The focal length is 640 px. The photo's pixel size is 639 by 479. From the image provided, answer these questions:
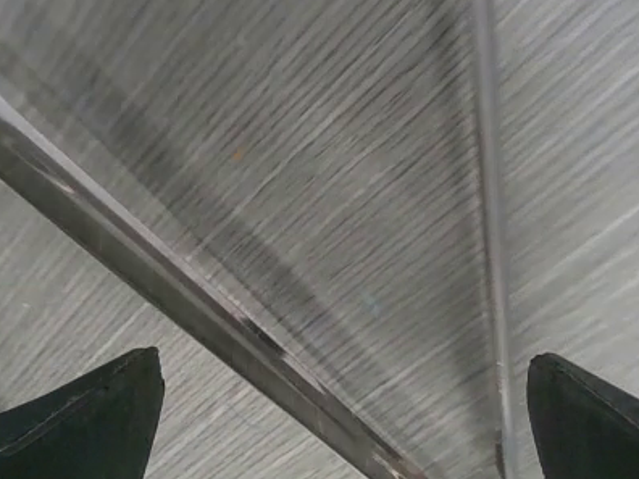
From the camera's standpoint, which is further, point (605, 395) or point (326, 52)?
point (326, 52)

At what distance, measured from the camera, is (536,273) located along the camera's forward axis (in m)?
0.166

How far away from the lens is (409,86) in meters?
0.144

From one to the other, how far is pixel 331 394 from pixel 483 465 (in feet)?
0.191

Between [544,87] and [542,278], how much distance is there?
5.1cm

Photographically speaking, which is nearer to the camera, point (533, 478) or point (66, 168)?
point (66, 168)

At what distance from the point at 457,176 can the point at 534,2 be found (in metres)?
0.041

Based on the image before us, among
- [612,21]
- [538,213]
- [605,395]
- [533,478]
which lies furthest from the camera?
[533,478]

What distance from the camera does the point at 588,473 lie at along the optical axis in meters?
0.106

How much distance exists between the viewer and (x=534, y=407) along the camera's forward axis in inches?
5.45

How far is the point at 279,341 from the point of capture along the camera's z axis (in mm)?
181

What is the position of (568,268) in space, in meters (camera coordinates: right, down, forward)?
(0.066, 0.008, 0.164)

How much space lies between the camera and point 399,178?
0.155 metres

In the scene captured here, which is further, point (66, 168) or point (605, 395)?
point (66, 168)

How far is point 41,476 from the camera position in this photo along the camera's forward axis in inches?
3.67

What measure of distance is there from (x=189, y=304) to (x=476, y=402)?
90 millimetres

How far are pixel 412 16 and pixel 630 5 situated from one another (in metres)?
0.046

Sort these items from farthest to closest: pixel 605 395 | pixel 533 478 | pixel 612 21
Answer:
pixel 533 478, pixel 612 21, pixel 605 395

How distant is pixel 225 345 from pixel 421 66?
9.4 centimetres

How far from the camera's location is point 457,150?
15.1cm

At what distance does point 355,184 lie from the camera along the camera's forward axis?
0.514 feet

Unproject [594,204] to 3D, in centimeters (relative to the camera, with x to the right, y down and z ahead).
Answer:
(6.8, -0.9, 15.5)

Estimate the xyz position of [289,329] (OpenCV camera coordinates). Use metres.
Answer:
(-0.008, 0.026, 0.179)
